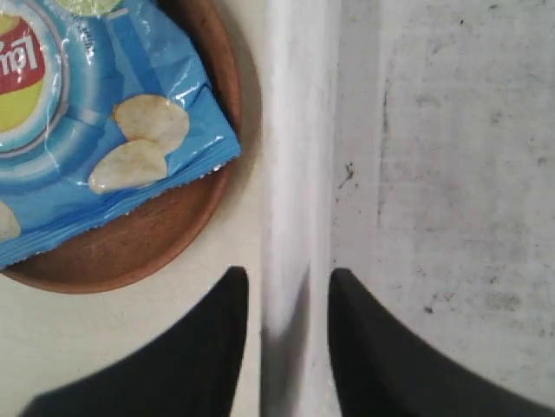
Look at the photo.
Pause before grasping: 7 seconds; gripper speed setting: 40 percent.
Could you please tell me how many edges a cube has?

A cube has twelve edges.

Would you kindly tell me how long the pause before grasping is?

7 seconds

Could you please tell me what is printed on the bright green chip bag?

The chip bag is actually blue, and it has pictures of potato chips printed on it.

Tell me how far it is between the chip bag near (88, 114) and the plate near (165, 253). Give it in millimeters.

58mm

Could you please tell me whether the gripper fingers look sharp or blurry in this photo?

The gripper fingers look blurry, especially towards the bottom edge.

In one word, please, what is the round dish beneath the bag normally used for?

Serving

Can you tell how far the chip bag near (88, 114) is from the camera? Give it in millimeters.

140mm

